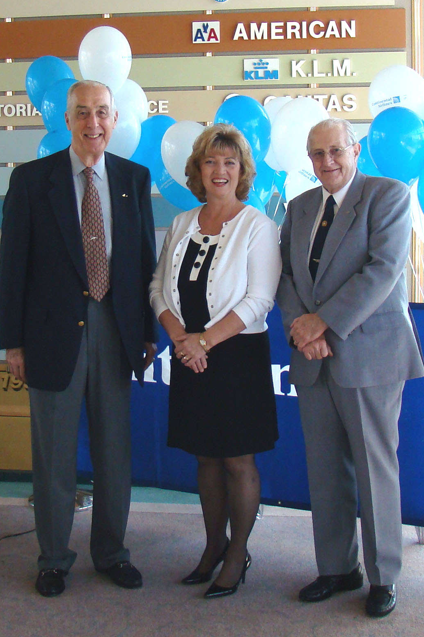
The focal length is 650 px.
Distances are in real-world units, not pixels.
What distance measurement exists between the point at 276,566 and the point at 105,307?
1196 millimetres

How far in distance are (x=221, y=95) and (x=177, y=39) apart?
0.48 metres

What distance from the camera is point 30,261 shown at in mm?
2256

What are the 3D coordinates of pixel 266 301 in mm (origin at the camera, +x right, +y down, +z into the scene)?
(178, -57, 2108)

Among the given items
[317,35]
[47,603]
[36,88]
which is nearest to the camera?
[47,603]

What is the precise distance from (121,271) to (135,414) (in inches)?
38.8

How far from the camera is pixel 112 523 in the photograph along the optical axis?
7.78 feet

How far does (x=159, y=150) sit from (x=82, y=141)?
107 centimetres

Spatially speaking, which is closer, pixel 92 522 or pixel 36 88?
pixel 92 522

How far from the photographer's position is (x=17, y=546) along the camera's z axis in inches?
107

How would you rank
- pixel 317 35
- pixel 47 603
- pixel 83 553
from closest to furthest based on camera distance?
pixel 47 603, pixel 83 553, pixel 317 35

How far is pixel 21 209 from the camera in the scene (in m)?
2.21

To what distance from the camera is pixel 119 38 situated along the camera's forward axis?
317 cm

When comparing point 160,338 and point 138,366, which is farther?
point 160,338

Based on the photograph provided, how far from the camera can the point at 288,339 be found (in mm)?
2142

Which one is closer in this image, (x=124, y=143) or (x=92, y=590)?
(x=92, y=590)

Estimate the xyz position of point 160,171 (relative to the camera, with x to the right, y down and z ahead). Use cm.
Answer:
(-26, -73, 325)

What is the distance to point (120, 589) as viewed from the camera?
229 cm

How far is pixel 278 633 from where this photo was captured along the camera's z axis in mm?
1975

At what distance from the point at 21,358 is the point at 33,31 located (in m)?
3.14

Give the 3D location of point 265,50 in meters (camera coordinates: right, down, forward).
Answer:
(0.36, -1.80, 4.40)

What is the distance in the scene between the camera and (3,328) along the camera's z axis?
7.36 ft

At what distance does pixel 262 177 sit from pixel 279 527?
166 centimetres
